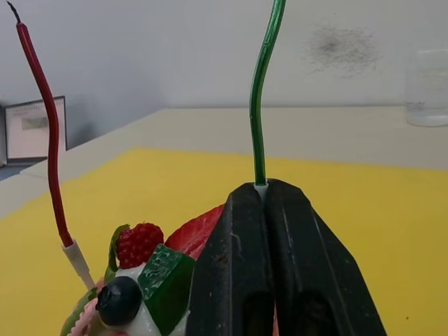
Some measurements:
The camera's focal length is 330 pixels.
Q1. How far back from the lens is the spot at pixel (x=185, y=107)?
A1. The distance between the lens and the spot at pixel (x=185, y=107) is 83 centimetres.

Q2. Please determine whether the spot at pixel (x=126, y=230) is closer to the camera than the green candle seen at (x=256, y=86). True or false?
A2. False

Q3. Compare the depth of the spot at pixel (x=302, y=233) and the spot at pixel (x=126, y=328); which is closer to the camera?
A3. Weighing the spot at pixel (x=302, y=233) against the spot at pixel (x=126, y=328) for camera distance, the nearer is the spot at pixel (x=302, y=233).

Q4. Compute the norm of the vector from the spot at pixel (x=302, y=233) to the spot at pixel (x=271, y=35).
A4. As the crow flies, the spot at pixel (x=302, y=233) to the spot at pixel (x=271, y=35) is 5 centimetres.

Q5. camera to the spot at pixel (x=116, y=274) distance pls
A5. From the lens, the spot at pixel (x=116, y=274) is about 11 centimetres away.

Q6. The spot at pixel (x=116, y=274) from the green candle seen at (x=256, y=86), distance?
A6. The spot at pixel (x=116, y=274) and the green candle seen at (x=256, y=86) sit about 8 centimetres from each other.

